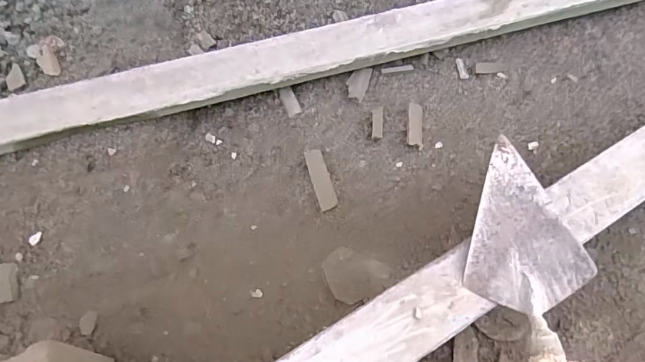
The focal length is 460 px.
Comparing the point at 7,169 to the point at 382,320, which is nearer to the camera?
the point at 382,320

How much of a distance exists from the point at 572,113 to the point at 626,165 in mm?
297

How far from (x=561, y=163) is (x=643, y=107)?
230 millimetres

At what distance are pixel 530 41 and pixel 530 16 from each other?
0.244ft

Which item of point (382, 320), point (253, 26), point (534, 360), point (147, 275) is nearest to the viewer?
point (534, 360)

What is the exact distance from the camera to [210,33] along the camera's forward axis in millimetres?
893

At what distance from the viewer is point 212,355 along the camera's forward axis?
0.673m

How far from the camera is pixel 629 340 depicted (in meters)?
0.682

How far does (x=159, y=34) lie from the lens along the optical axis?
2.773 feet

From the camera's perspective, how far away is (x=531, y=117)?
0.854 m

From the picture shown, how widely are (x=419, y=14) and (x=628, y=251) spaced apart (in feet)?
1.737

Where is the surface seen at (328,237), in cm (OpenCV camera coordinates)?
(0.9, 9.0, 74.0)

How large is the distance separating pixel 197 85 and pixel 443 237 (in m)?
0.480

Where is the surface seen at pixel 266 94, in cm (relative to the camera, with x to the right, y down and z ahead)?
(-10.3, -16.1, 86.2)

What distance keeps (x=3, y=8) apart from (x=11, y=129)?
0.258 metres

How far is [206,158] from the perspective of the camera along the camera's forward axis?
2.678 feet

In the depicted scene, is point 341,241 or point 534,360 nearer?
point 534,360

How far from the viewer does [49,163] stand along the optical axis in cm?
75.8

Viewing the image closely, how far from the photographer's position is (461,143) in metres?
0.828

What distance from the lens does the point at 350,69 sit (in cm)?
82.0

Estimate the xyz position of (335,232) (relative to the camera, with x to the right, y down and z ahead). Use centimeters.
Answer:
(2.0, 8.2, 74.2)

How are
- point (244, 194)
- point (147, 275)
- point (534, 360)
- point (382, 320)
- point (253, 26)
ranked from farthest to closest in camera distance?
point (253, 26) > point (244, 194) > point (147, 275) > point (382, 320) > point (534, 360)

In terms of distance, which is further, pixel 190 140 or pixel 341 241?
pixel 190 140
